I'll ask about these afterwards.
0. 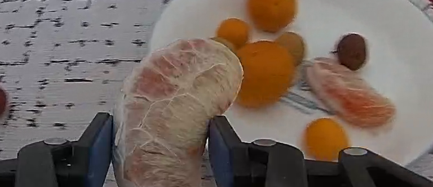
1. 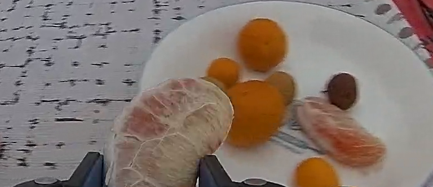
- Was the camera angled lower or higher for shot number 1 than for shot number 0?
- Higher.
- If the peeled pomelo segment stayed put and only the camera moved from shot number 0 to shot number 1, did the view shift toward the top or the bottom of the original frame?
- The top.
